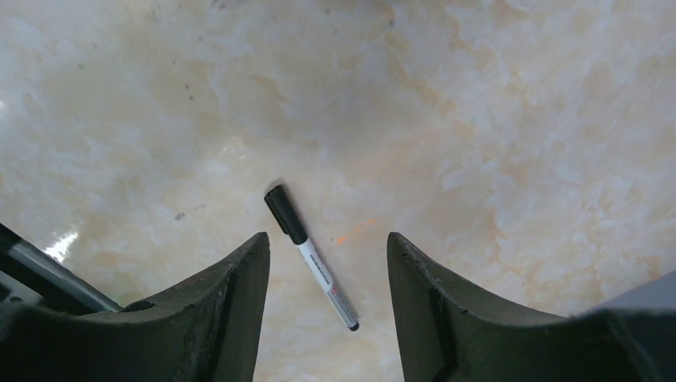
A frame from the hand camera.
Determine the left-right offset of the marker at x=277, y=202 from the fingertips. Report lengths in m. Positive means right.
-0.033
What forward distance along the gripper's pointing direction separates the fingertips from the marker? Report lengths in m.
0.051
